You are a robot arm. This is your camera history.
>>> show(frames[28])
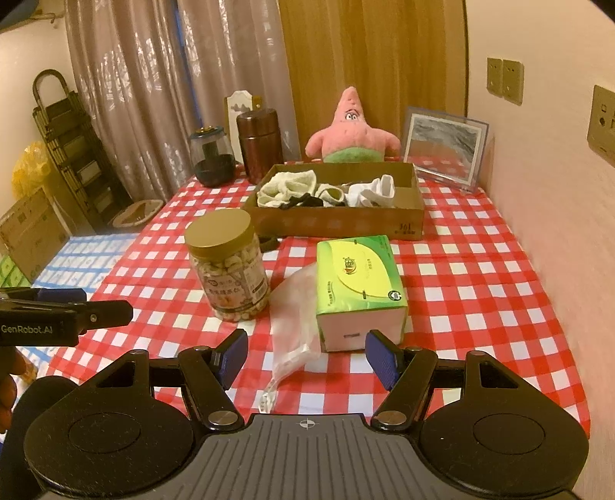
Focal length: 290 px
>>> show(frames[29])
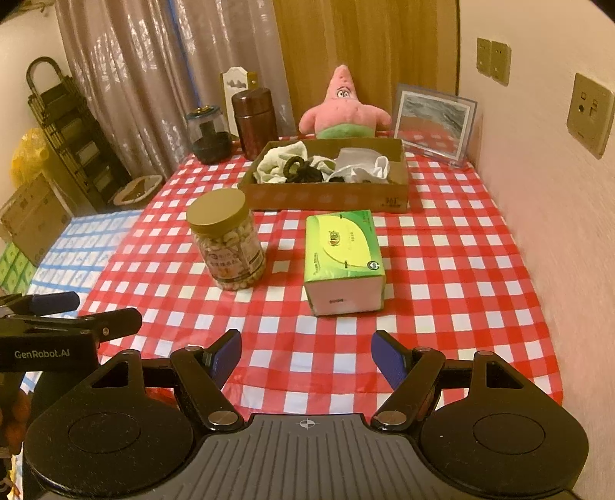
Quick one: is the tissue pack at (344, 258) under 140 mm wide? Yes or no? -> Yes.
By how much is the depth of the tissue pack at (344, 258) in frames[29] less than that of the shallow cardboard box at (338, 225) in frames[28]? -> 155 mm.
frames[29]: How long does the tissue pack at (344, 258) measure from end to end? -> Roughly 145 mm.
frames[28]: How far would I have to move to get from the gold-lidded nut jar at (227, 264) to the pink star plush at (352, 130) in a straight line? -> Roughly 483 mm.
